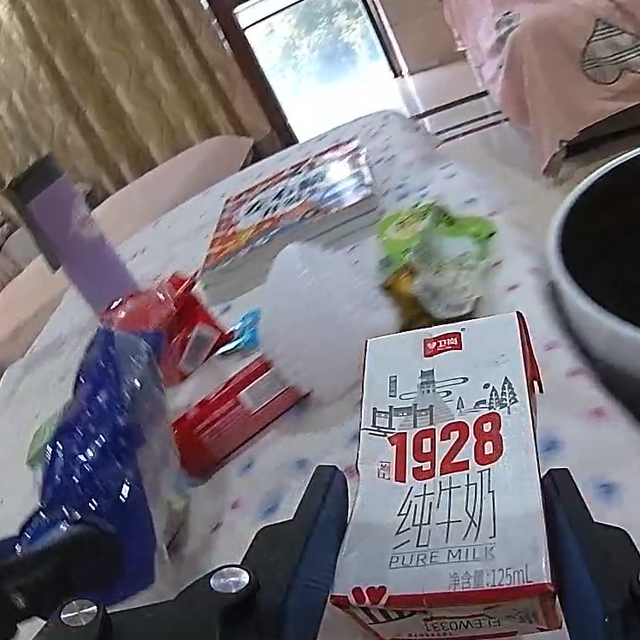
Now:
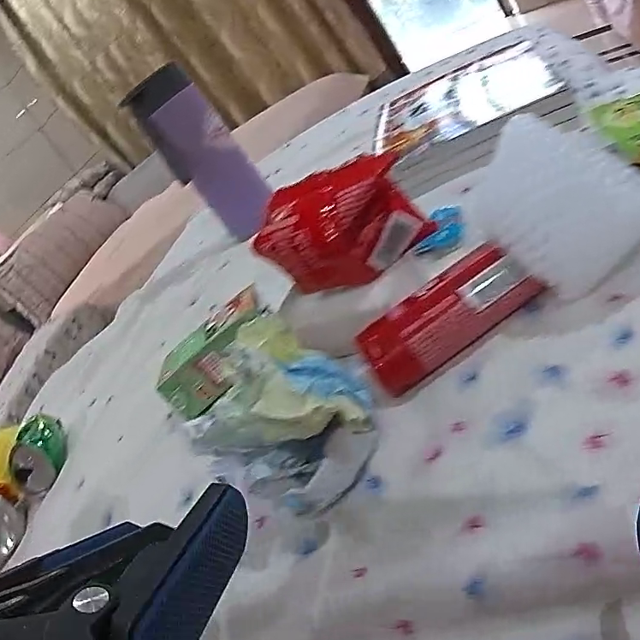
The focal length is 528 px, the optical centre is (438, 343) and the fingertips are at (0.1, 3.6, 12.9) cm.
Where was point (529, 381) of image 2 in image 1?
[286, 470]
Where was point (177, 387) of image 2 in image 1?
[40, 461]
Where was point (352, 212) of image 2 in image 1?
[160, 328]
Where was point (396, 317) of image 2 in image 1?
[192, 416]
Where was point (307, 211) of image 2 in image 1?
[129, 324]
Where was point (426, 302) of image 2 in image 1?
[214, 404]
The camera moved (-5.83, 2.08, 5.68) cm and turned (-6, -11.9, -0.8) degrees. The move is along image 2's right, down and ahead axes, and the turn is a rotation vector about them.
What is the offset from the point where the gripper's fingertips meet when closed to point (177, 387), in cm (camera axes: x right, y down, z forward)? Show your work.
Match in image 1: (40, 461)
Lens distortion: too large to triangulate
Depth ≈ 30.0 cm
Right of the camera ≈ -16.3 cm
Down from the camera ≈ 2.7 cm
Offset = (right, down, depth) - fingertips = (-16.3, 2.7, 30.0) - (0.1, 3.6, 12.9) = (-16.4, -0.9, 17.1) cm
Between the fingers? no
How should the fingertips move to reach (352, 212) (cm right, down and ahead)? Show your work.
Match in image 1: (160, 328)
Lens distortion: too large to triangulate
Depth ≈ 23.2 cm
Right of the camera ≈ -3.9 cm
Down from the camera ≈ -6.0 cm
Offset = (right, down, depth) - fingertips = (-3.9, -6.0, 23.2) - (0.1, 3.6, 12.9) = (-4.0, -9.6, 10.3) cm
Between the fingers? no
